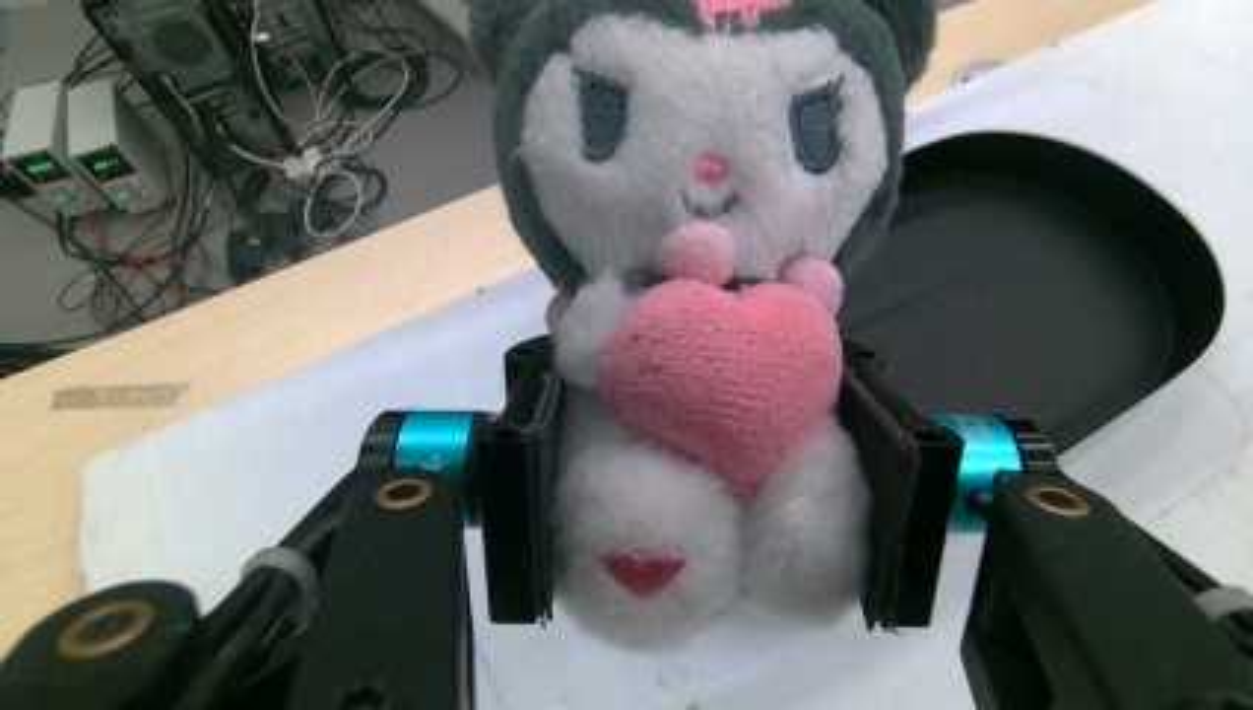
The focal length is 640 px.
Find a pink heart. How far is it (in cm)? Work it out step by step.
Position in the image: (710, 297)
Edge pixels: (672, 451), (775, 282)
Size in the image = √((775 − 672)² + (451 − 282)²) = 198 px
Actual size ≈ 2.3 cm
Depth = focal length × actual size / size in the image = 640 × 2.3 / 198 = 7.4 cm
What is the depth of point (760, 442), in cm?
7.3
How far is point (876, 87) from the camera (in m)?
0.07
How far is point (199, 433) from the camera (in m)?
0.29
